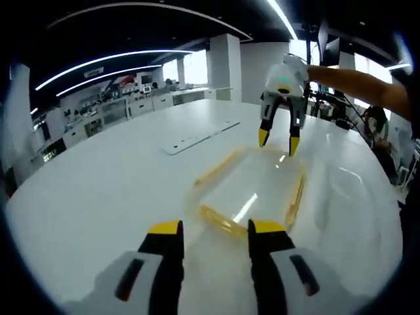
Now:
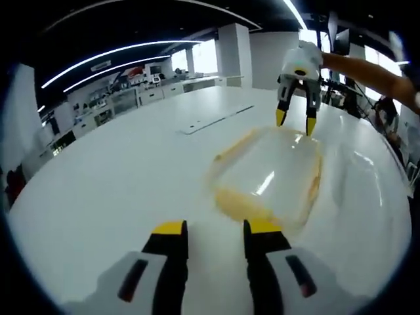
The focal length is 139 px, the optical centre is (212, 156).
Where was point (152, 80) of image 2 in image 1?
[143, 90]
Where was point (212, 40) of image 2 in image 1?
[204, 50]
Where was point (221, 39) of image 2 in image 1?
[212, 50]
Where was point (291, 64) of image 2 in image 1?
[274, 81]
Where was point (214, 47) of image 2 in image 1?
[205, 58]
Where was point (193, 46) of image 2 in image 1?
[185, 56]
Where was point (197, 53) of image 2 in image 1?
[188, 63]
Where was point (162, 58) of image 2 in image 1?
[153, 67]
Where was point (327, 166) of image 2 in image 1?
[310, 186]
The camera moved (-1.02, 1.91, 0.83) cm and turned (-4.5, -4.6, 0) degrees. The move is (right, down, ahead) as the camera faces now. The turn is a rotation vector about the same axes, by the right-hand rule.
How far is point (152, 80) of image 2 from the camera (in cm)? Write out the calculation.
Same point in image 1: (143, 90)
Lens distortion: too large to triangulate
Depth ~ 413.0 cm
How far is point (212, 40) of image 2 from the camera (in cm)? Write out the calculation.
Same point in image 1: (204, 50)
Lens distortion: too large to triangulate
Depth ~ 400.0 cm
